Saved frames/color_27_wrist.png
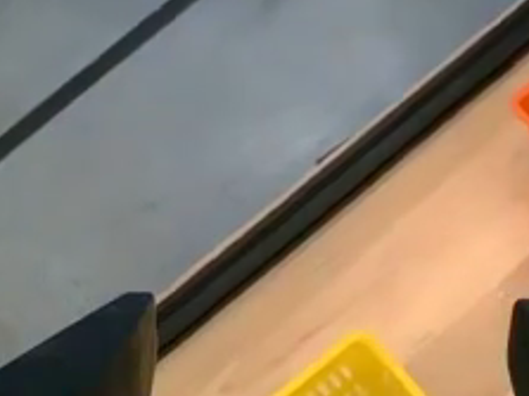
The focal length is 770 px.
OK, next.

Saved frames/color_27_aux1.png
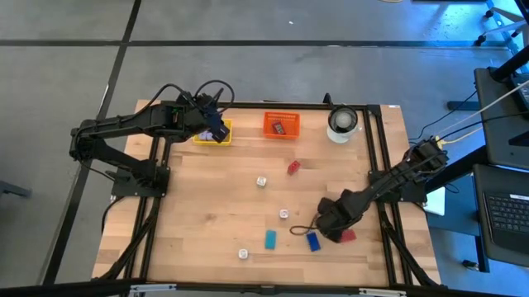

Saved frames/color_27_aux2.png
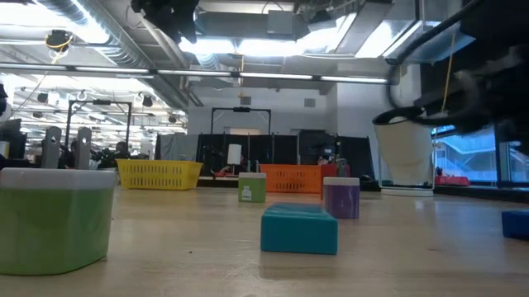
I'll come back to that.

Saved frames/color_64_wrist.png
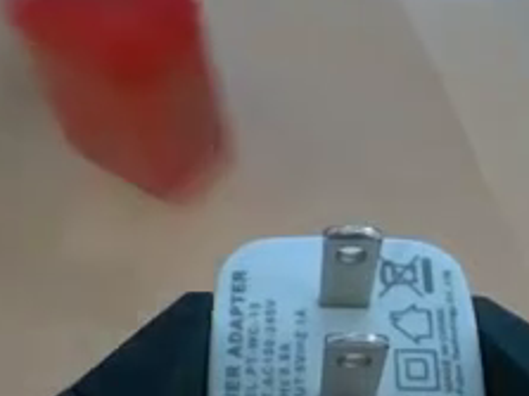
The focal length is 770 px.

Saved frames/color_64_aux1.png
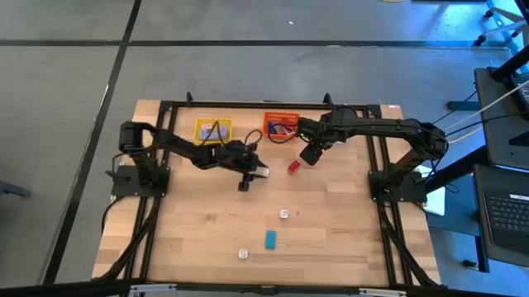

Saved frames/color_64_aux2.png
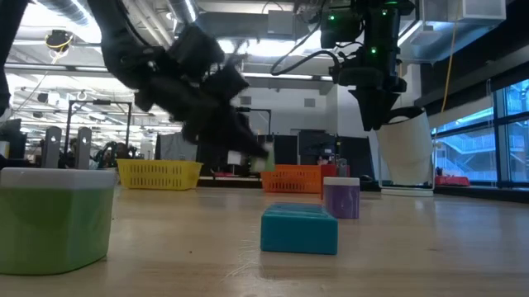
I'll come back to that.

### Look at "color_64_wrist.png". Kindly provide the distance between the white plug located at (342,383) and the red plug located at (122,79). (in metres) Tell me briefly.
Around 0.11 metres.

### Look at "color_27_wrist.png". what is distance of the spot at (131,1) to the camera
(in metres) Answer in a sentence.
It's about 2.01 metres away.

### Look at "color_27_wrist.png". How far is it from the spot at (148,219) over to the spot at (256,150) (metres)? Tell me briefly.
~0.27 metres

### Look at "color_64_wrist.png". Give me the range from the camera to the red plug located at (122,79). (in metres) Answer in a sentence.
The camera is 0.17 metres from the red plug located at (122,79).

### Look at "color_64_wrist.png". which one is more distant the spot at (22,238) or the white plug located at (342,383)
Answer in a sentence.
The farther one is the spot at (22,238).

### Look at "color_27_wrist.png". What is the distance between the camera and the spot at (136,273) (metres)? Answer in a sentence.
It's roughly 1.56 metres from the lens.

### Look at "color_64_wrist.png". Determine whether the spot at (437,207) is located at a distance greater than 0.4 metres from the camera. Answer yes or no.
no

